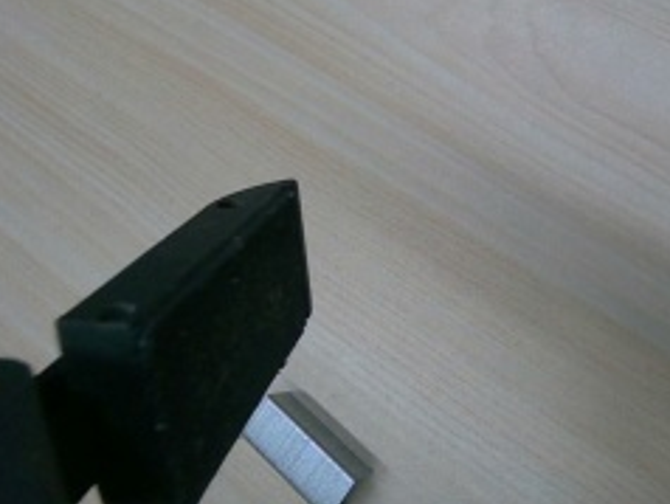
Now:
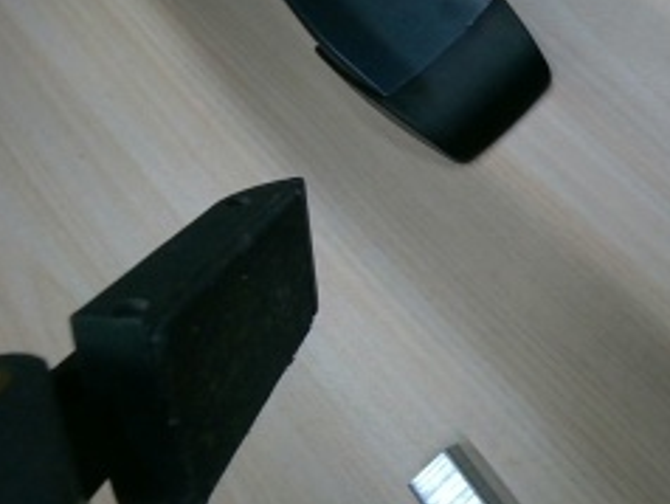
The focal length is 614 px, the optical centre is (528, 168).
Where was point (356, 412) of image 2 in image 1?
hidden
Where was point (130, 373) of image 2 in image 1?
on the gripper
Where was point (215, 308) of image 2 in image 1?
on the gripper
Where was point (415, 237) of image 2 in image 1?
hidden
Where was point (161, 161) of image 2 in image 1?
[16, 216]
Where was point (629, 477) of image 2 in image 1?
[435, 385]
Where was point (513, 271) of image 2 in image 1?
[318, 234]
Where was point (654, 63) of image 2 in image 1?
[413, 24]
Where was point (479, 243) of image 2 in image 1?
hidden
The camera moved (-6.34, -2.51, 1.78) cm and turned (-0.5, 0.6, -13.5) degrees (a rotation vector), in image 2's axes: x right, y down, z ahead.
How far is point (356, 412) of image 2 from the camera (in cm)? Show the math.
Same point in image 1: hidden, so can't triangulate
Depth ≈ 15.9 cm
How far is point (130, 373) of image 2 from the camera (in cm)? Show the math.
Same point in image 1: it moves with the camera, so can't triangulate
Depth ≈ 5.9 cm
